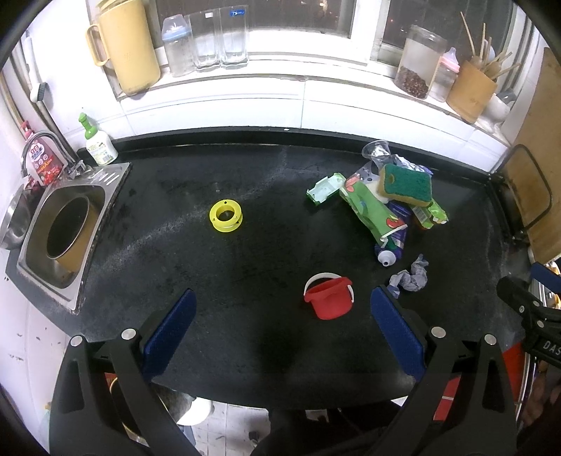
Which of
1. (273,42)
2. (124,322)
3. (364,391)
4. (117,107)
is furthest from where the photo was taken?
(117,107)

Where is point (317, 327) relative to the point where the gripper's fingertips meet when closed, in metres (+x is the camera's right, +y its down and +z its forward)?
(0.054, 0.114, 0.163)

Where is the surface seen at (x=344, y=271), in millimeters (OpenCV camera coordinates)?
(103, 71, 336)

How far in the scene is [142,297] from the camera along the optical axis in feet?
0.990

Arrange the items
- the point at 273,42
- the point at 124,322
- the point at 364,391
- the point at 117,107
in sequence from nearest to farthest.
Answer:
1. the point at 364,391
2. the point at 124,322
3. the point at 273,42
4. the point at 117,107

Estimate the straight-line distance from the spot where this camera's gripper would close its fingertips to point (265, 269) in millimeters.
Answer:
209

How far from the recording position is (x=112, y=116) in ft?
1.255

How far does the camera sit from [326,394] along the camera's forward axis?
243 mm

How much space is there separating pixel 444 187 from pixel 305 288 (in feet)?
1.487

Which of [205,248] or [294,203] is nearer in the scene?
[205,248]

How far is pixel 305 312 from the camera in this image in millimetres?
305

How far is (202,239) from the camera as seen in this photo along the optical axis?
0.359 m

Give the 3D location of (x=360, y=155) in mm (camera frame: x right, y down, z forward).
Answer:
(187, -170, 467)

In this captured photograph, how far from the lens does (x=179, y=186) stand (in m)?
0.415

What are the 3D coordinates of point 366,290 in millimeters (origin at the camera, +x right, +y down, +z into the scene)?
(138, 102, 320)

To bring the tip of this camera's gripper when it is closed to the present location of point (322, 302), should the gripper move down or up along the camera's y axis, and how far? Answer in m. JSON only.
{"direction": "down", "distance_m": 0.063}

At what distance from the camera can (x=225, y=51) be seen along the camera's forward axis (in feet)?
1.116

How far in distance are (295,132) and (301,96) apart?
85mm

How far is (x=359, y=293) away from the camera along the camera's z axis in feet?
1.042

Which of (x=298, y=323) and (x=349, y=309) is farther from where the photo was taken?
(x=298, y=323)

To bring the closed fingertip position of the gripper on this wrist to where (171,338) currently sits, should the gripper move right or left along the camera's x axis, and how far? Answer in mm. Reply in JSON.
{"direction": "left", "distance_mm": 49}

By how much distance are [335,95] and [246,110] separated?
0.189 meters

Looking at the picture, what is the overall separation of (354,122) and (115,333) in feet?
2.090

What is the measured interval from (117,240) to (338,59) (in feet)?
2.000

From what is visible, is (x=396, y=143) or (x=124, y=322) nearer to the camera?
(x=124, y=322)

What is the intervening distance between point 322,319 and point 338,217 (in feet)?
0.600

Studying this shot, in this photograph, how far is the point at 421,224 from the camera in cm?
36.0
